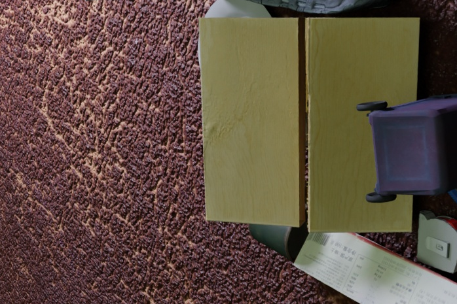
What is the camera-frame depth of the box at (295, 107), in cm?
70.3
